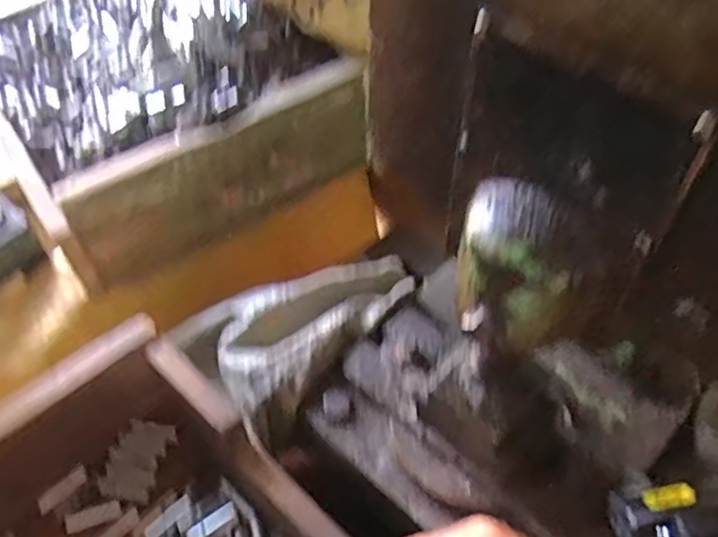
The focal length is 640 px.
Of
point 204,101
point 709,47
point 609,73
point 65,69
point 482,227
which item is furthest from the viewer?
point 65,69

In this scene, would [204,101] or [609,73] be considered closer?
[609,73]

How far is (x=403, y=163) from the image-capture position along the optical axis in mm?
327

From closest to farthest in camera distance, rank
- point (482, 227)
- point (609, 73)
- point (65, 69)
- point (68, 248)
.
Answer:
point (609, 73) → point (482, 227) → point (68, 248) → point (65, 69)

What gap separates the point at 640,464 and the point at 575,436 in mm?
62

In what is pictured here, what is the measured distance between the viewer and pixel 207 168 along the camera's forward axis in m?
0.56

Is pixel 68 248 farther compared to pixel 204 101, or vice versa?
pixel 204 101

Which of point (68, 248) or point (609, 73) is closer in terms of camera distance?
point (609, 73)

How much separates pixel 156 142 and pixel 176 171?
40 millimetres

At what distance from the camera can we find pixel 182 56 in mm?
620

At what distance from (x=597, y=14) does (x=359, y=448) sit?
0.32 meters

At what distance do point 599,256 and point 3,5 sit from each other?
134.3 centimetres

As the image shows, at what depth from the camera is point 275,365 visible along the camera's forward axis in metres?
0.47

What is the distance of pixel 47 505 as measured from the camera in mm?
430

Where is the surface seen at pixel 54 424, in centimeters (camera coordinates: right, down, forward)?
(-22.3, 11.4, 45.5)

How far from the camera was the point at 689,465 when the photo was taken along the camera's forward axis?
45.2cm

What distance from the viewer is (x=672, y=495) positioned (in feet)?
1.11

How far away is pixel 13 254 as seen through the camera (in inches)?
23.45

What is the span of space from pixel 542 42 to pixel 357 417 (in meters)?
0.30

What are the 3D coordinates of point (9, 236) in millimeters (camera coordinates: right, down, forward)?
(-329, -30, 592)

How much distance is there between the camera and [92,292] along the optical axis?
0.57 metres

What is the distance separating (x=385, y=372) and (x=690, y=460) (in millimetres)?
225

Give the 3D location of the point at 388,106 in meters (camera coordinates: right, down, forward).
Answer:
(0.013, -0.076, 0.303)
